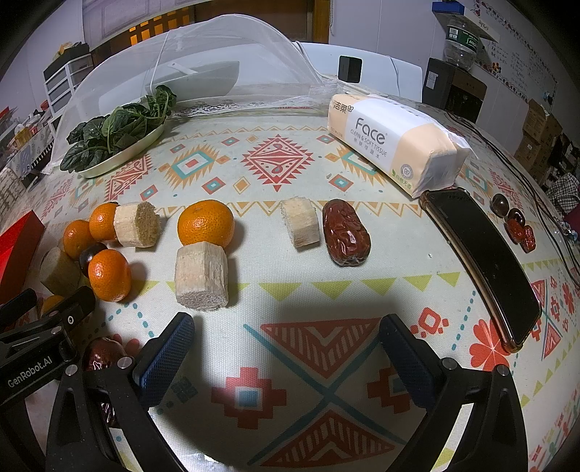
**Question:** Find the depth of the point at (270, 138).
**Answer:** 0.242 m

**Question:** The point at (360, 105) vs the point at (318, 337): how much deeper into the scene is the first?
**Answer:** 0.071 m

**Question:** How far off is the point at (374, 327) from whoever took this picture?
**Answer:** 0.113 m

